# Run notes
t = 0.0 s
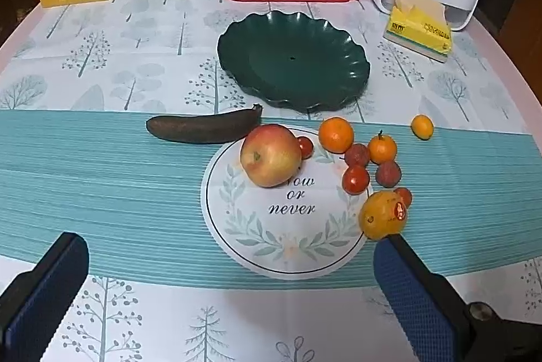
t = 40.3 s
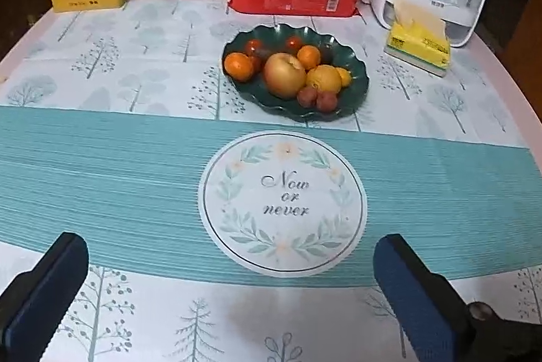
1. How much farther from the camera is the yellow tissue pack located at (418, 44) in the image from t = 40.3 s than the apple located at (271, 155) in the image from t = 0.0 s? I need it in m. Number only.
0.210
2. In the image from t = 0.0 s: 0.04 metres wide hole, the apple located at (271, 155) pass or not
nope
